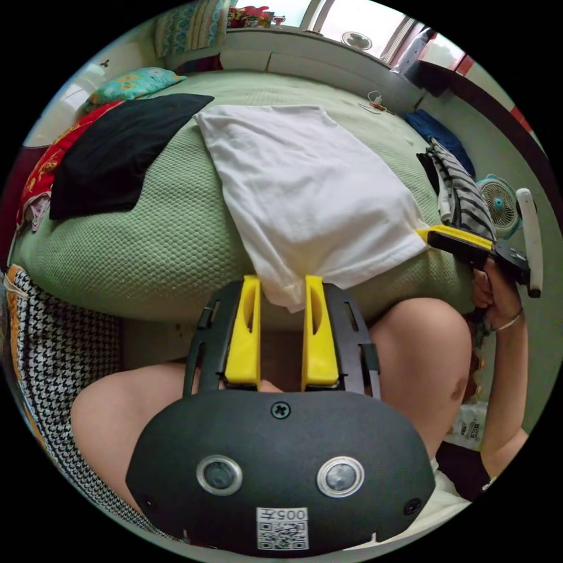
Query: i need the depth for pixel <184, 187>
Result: About 195 millimeters
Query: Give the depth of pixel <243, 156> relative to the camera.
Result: About 207 millimeters
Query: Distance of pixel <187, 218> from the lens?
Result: About 189 millimeters
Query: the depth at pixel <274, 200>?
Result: About 195 millimeters
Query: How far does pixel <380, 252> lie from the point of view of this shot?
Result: About 218 millimeters
